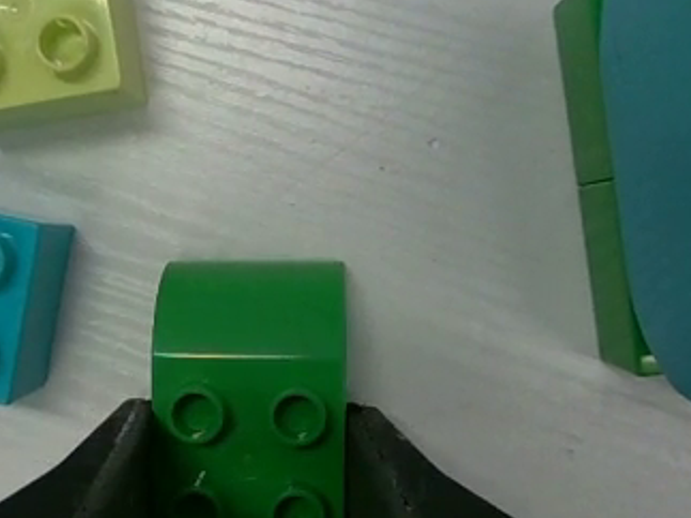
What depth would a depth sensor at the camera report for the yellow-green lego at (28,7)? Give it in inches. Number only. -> 5.2
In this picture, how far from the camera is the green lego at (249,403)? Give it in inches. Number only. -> 5.2
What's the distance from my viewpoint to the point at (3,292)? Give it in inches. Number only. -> 5.2
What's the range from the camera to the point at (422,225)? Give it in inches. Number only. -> 6.0
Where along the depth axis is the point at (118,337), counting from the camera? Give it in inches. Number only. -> 6.0
